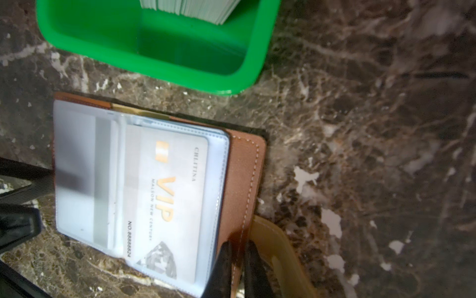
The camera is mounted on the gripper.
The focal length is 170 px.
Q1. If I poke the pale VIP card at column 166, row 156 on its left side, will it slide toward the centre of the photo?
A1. yes

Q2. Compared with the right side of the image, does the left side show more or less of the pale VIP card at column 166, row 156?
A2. more

